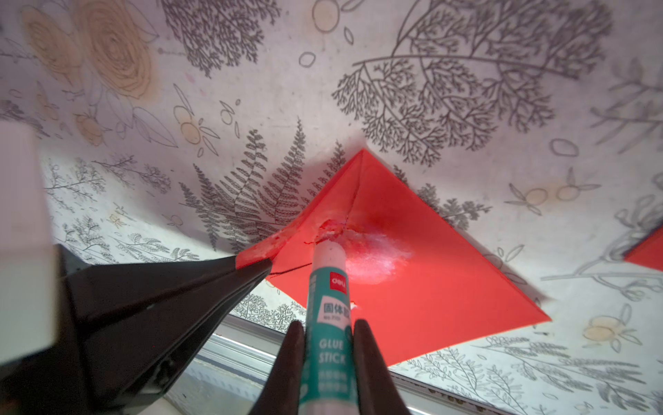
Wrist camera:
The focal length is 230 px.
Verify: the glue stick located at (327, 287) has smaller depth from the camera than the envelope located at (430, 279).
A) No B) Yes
B

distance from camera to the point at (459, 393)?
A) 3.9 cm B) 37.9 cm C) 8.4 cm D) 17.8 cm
D

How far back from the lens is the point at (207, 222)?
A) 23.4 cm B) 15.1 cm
B

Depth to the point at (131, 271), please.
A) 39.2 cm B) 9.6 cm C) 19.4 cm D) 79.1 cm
B

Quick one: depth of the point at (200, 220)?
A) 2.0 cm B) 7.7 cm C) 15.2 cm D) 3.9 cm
C

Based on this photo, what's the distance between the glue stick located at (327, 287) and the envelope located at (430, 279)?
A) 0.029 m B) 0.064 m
B

